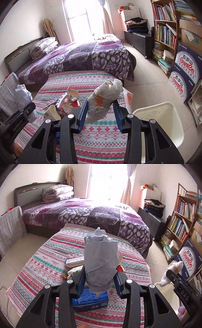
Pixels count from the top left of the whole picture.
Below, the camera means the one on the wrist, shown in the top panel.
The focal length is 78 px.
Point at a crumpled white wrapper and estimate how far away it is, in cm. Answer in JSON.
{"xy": [104, 98], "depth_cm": 10.8}
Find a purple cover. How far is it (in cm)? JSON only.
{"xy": [82, 56], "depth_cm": 57.0}
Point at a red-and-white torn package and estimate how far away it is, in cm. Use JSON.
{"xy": [74, 104], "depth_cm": 26.7}
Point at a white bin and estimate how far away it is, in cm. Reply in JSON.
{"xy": [160, 119], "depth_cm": 29.8}
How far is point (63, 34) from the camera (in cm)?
208.0
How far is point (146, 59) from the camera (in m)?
1.079
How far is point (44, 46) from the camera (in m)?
1.246
